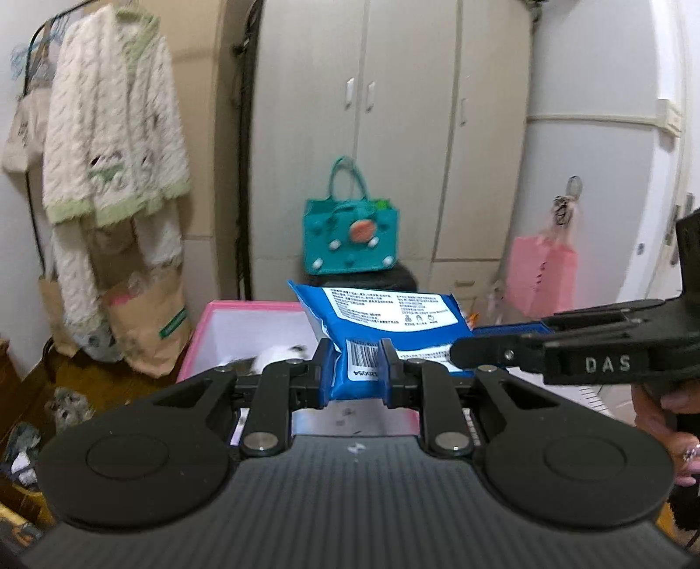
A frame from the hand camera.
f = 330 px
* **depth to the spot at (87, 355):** 116.6 cm.
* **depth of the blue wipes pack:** 19.4 cm.
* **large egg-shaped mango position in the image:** Not visible.
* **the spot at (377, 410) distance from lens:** 33.2 cm.
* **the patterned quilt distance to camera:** Not visible.
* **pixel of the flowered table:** Not in view.
